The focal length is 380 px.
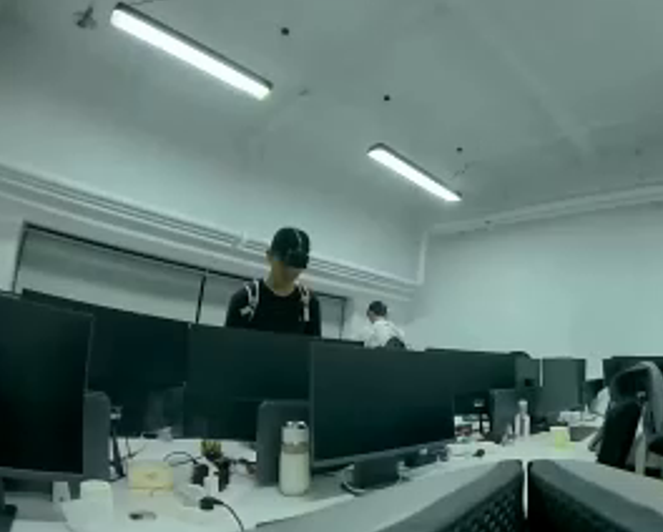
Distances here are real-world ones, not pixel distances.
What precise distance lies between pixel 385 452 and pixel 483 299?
12.101ft

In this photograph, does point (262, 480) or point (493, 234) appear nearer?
point (262, 480)

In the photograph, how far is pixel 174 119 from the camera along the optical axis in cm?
378.9

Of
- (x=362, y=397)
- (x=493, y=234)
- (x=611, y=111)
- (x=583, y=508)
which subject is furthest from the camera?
(x=493, y=234)

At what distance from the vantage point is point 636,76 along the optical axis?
2.232 m

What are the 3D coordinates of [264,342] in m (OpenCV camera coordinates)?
(-0.234, 0.258, 1.387)

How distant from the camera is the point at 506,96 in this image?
3.042 metres

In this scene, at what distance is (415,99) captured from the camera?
3.442 m

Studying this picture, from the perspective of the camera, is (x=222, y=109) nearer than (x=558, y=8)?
No

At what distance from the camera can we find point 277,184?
4.359 metres

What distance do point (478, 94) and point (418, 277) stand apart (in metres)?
2.748

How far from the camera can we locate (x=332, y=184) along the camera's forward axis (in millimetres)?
4719

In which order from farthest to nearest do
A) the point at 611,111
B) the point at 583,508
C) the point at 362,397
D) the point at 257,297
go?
the point at 611,111 > the point at 257,297 > the point at 362,397 > the point at 583,508

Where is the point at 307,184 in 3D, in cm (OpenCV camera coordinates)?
(-29.2, -92.1, 454.9)

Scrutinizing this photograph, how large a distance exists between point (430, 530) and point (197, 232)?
3932 mm

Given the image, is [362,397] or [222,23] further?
[222,23]

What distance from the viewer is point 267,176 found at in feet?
14.117

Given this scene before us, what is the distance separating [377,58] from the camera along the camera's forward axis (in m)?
3.075

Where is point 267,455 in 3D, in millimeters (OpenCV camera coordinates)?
(-219, 549, 1135)

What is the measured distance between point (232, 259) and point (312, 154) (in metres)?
1.513

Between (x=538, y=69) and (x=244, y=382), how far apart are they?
3.061m

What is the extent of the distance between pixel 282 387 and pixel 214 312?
3.217 metres

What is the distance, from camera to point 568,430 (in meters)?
1.445
